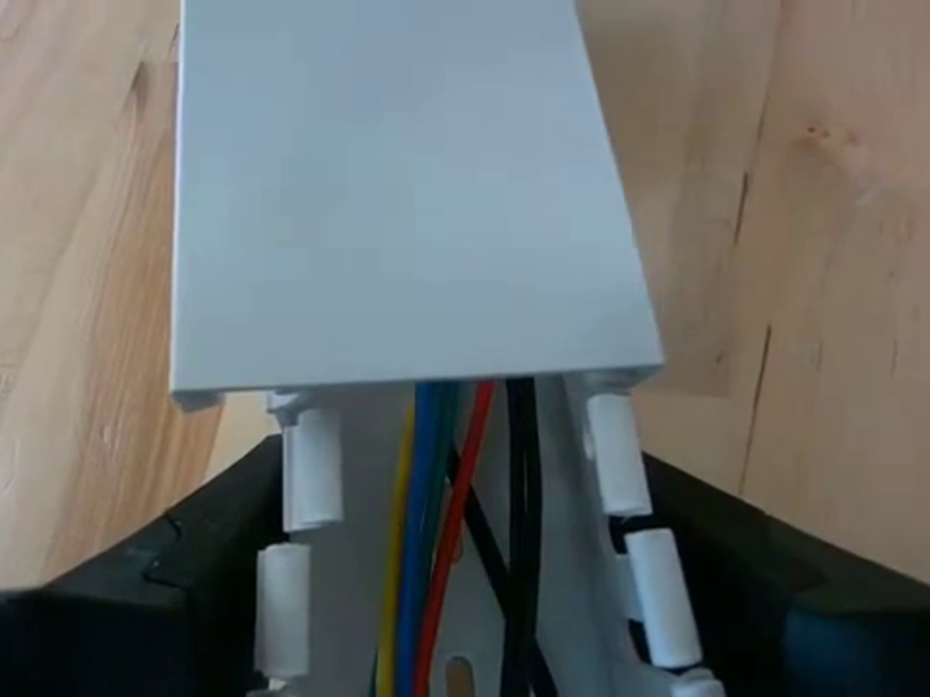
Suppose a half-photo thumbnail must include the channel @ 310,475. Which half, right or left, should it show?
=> left
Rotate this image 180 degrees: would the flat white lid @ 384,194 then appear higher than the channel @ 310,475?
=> no
